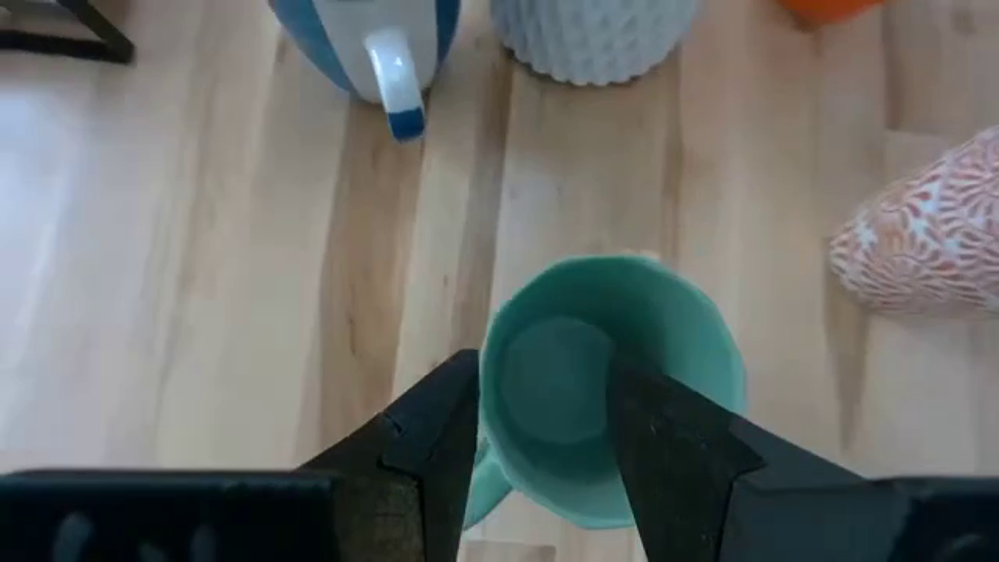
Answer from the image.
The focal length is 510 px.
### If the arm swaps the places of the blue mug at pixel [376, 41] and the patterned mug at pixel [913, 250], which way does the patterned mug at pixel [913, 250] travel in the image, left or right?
left

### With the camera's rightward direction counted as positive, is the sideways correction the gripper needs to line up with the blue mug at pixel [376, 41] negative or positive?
negative

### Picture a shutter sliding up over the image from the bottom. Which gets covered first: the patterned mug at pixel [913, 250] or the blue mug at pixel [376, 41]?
the patterned mug

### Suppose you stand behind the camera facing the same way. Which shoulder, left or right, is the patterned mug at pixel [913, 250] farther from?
left

